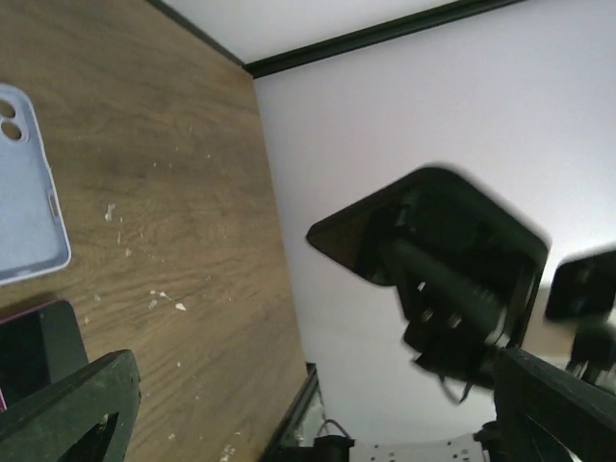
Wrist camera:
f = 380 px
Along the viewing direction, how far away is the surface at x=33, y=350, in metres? Along the camera's viewing axis, the surface at x=33, y=350 is 0.286 m out.
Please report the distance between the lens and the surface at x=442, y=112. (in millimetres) The distance from the camera to the surface at x=442, y=112 is 805 mm.
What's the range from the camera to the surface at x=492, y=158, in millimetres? The z-distance from the camera to the surface at x=492, y=158 is 789 mm.
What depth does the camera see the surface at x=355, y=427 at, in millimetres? The z-distance from the camera to the surface at x=355, y=427 is 942 mm.
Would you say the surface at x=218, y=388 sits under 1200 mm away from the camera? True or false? True
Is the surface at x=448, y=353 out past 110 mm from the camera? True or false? True
